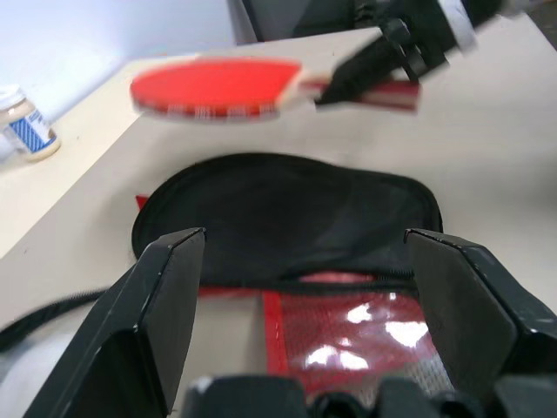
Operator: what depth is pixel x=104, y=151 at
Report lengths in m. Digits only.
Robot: 0.538
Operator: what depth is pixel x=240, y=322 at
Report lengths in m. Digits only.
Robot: 0.252
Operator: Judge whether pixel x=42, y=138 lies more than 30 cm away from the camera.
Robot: yes
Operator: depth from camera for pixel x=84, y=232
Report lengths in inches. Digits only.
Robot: 15.2
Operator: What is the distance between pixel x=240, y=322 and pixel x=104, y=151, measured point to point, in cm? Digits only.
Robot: 41.4
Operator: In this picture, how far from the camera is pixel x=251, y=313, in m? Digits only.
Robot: 0.257
